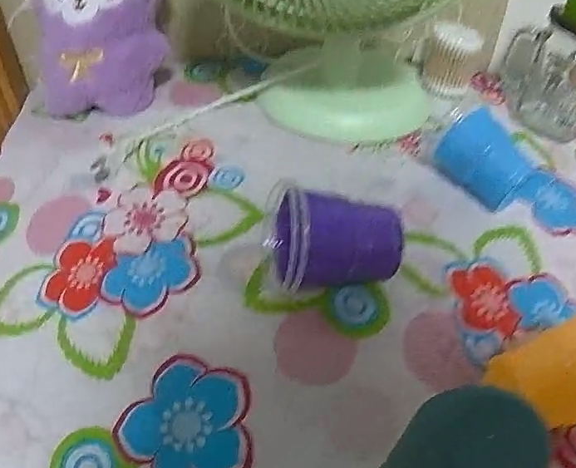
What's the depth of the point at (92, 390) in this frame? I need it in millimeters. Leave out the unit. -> 299
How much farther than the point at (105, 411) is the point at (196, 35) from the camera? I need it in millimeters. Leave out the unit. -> 269
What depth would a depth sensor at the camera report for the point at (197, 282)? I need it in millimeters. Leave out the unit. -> 358
